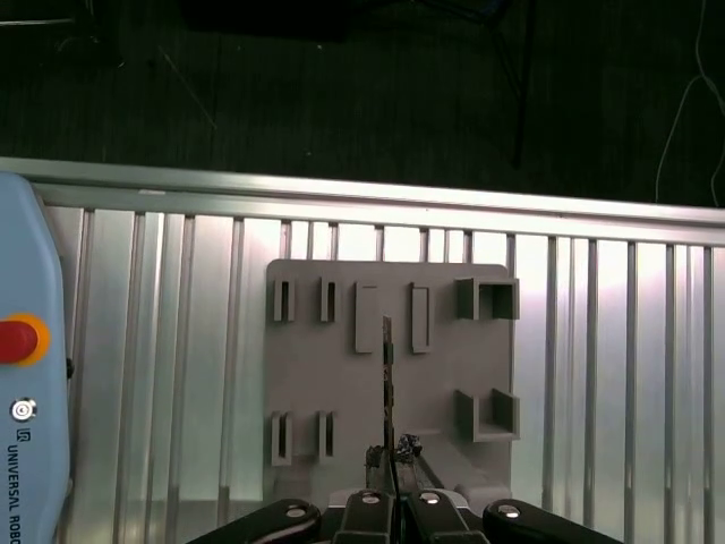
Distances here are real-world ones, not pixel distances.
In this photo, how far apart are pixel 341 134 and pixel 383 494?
46.70 inches

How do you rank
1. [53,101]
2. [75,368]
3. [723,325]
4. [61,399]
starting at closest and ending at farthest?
[61,399], [75,368], [723,325], [53,101]

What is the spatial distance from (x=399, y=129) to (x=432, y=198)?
0.905 m

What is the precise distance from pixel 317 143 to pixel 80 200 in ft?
2.963

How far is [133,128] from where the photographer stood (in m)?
1.152

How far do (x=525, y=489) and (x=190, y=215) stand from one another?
371mm

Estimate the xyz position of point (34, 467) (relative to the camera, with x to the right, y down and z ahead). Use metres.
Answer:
(-0.232, 0.134, 0.313)

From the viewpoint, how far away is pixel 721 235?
1.396 feet

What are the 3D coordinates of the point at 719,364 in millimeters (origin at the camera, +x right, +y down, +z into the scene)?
(336, 82, 417)

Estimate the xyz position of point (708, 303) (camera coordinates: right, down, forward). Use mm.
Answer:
(328, 25, 420)

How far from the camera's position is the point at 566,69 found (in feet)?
4.272

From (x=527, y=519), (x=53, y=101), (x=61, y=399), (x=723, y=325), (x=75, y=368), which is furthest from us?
(x=53, y=101)

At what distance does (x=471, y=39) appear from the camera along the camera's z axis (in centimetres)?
127.1

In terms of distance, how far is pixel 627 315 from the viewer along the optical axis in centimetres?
40.9

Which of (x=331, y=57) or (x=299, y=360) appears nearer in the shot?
(x=299, y=360)

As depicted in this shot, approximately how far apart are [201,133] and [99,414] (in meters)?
0.976

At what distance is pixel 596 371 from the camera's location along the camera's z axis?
0.403 meters

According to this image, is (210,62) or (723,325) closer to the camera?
(723,325)

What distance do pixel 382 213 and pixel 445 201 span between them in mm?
58

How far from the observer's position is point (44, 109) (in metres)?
1.127

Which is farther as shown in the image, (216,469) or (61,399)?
(216,469)

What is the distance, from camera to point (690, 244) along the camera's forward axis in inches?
16.57

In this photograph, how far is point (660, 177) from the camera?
4.327ft
